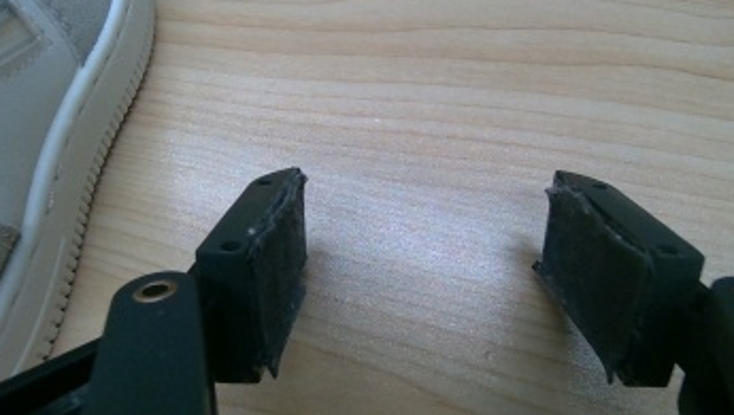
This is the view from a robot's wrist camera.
What is the Euclidean distance between the surface at x=405, y=403 and the surface at x=296, y=252?

3.8 centimetres

What is the Euclidean distance between the surface at x=267, y=375 and the surface at x=656, y=396?

8.1 centimetres

What is the Euclidean distance between the surface at x=318, y=209 and the surface at x=707, y=26?

13.7 centimetres

I want the one farther from the camera, the surface at x=318, y=209 or the surface at x=707, y=26.

the surface at x=707, y=26

